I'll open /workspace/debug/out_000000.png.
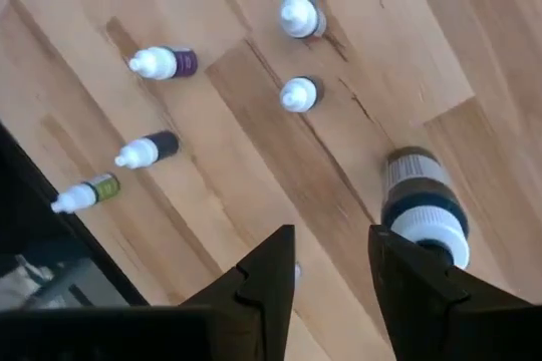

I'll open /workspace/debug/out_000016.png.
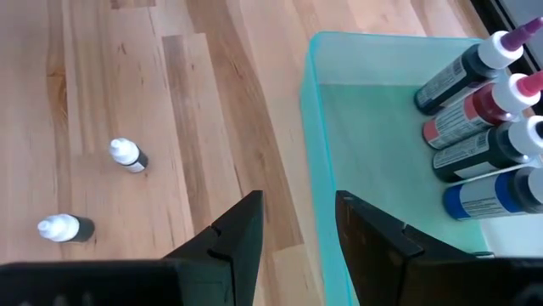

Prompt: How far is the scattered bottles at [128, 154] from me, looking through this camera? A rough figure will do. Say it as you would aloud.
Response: twenty centimetres

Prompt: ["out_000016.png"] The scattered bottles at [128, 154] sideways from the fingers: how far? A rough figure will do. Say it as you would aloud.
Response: twelve centimetres left

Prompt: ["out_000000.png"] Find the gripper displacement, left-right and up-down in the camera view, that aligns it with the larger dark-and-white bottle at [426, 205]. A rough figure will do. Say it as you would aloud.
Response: four centimetres right; zero centimetres up

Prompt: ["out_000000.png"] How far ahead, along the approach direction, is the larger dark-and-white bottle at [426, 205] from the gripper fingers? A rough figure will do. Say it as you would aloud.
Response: two centimetres

